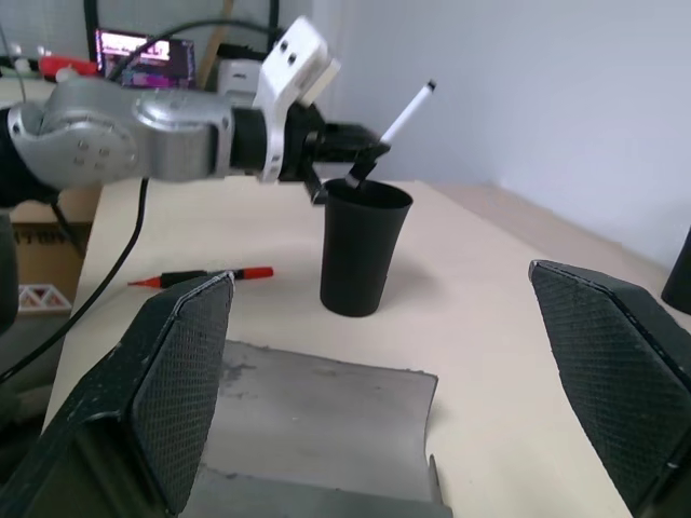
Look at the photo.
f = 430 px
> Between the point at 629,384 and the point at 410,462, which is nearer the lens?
the point at 629,384
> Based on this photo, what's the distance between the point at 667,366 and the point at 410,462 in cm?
22.3 cm
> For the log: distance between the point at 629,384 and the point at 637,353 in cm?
0.6 cm
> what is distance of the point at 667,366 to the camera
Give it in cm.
6.1 cm
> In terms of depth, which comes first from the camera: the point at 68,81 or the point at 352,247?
the point at 68,81
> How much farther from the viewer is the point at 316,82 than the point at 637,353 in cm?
23.0 cm
